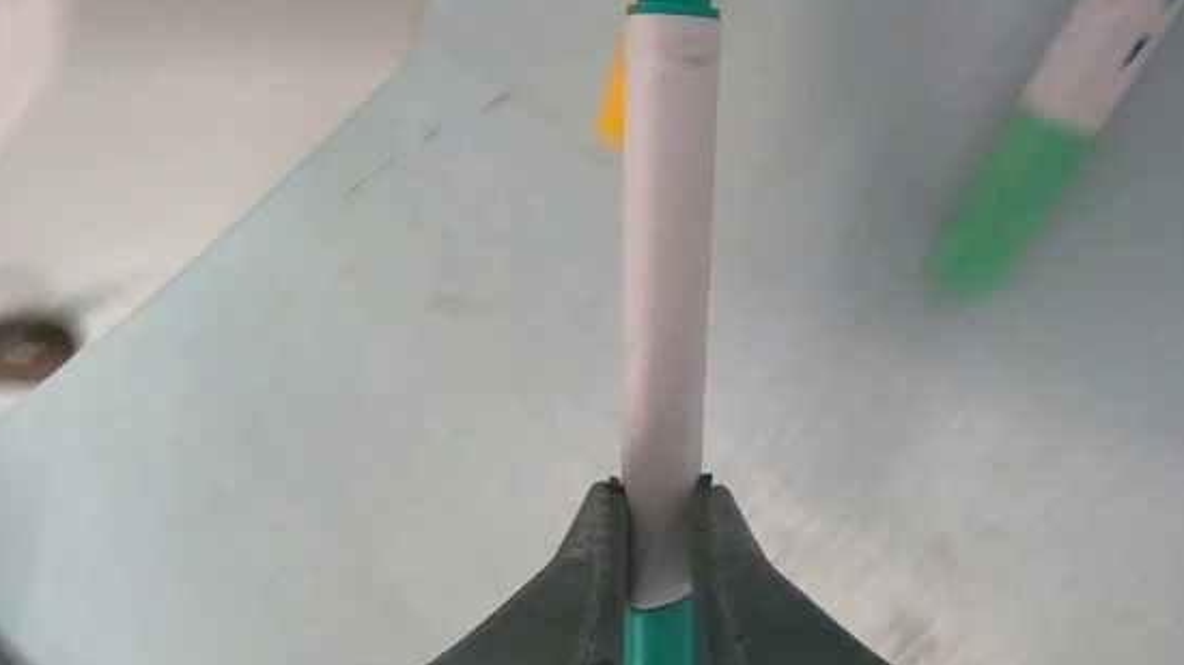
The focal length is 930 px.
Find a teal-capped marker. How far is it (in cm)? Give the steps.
Pixel: (674, 29)
Edges: (625, 361), (705, 361)
Span in the image = 705 - 625 = 80 px
Actual span: about 1.1 cm
Depth = focal length * actual span / span in the image = 930 * 1.1 / 80 = 12.8 cm
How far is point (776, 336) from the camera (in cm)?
17.8
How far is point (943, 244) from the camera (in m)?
0.159
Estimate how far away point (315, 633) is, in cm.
27.1
